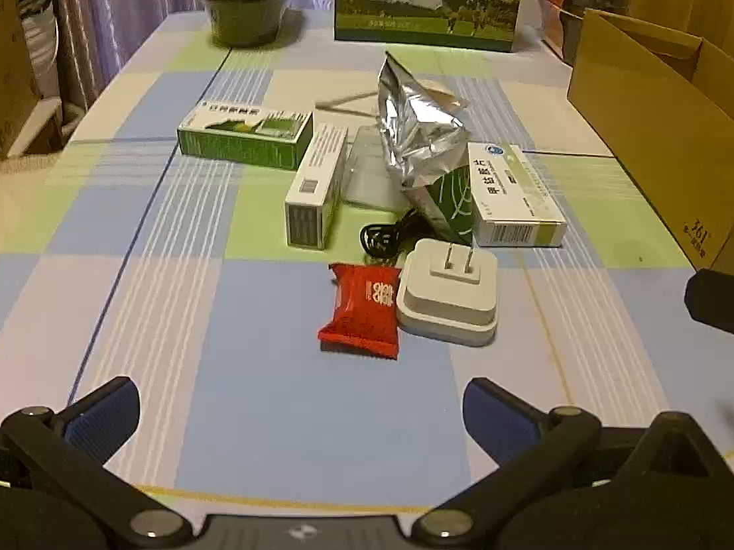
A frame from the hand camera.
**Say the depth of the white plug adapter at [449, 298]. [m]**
It's roughly 0.277 m from the lens.

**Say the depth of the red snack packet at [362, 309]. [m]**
It's roughly 0.285 m from the lens.

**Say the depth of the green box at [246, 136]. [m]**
It's roughly 0.418 m from the lens.

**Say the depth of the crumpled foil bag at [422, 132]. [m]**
It's roughly 0.351 m from the lens.

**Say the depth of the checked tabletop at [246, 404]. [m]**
It's roughly 0.259 m from the lens.

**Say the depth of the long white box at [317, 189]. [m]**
It's roughly 0.340 m from the lens.

